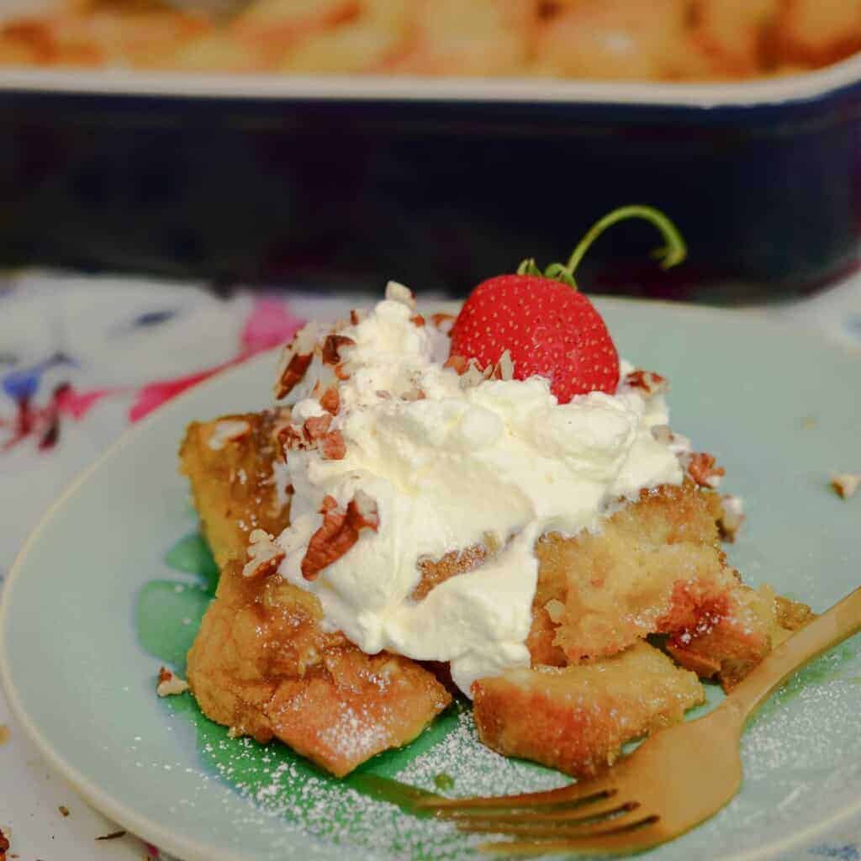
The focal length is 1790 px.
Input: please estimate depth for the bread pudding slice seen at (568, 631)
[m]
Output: 0.314 metres.
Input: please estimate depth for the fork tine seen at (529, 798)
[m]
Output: 0.291 metres.
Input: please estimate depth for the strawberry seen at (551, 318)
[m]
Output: 0.338 metres.
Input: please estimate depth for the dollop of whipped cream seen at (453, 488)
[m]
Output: 0.316 metres.
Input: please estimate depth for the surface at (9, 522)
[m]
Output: 0.406 metres.
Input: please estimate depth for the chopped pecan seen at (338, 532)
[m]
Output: 0.310 metres.
